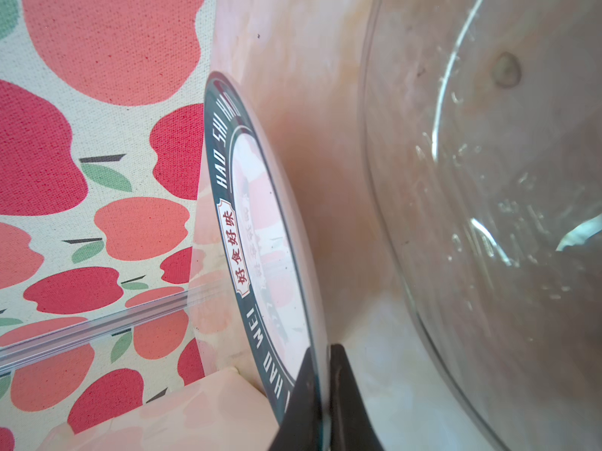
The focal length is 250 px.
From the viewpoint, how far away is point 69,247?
442mm

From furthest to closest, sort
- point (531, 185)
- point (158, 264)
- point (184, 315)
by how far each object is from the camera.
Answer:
point (184, 315) > point (158, 264) > point (531, 185)

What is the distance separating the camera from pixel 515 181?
2.41 inches

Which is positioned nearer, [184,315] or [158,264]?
[158,264]

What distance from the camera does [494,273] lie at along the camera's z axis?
0.069 metres

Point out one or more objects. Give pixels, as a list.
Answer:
- clear glass plate [525,203]

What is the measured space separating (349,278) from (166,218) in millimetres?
436

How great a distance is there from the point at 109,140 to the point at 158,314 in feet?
1.745

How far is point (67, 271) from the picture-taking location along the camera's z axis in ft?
1.591

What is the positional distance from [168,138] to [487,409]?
398mm

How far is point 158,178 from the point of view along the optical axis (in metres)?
0.398

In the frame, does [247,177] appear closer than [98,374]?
Yes

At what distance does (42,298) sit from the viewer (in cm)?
51.5

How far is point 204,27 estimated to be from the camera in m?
0.263

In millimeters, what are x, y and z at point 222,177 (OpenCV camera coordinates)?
(-57, -34, 192)

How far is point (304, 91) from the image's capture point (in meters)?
0.131

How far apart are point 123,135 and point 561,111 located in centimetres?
39.7

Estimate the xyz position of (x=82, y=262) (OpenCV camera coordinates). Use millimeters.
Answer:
(-383, 61, 481)
